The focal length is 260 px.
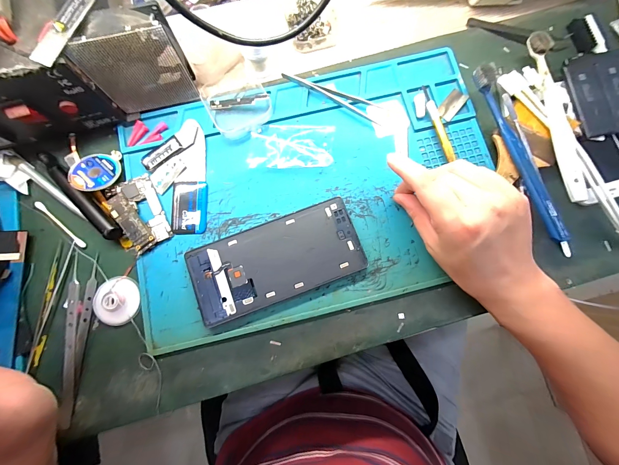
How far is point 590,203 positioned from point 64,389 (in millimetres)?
528

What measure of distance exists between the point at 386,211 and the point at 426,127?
10.4cm

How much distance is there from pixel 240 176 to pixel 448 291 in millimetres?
239

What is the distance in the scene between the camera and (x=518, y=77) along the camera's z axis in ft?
0.901

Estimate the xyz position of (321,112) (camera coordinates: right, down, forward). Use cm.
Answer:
(1.3, -13.0, 28.2)

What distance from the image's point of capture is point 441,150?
27.5 cm

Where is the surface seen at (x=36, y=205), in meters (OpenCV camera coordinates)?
(-0.277, -0.028, 0.264)

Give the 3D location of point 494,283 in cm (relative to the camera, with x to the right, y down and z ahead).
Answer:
(14.5, 4.0, 20.4)

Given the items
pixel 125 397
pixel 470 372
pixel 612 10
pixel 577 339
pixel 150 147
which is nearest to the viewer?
pixel 577 339

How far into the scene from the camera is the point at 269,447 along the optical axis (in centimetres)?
32.8

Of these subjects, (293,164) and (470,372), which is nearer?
(293,164)

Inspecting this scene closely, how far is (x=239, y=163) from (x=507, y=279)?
10.33 inches

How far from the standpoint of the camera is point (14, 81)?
0.665 feet

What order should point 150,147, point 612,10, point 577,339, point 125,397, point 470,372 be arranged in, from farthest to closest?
1. point 470,372
2. point 612,10
3. point 150,147
4. point 125,397
5. point 577,339

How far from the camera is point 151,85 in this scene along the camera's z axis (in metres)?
0.254

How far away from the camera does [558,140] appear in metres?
0.253

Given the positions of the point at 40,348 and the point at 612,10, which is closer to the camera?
the point at 40,348

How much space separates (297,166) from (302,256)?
0.311 ft

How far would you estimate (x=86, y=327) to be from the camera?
250mm

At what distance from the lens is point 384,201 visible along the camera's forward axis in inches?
10.57

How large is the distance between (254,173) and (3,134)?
229 millimetres

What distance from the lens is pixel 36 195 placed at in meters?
0.266

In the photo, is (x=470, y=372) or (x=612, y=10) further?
(x=470, y=372)
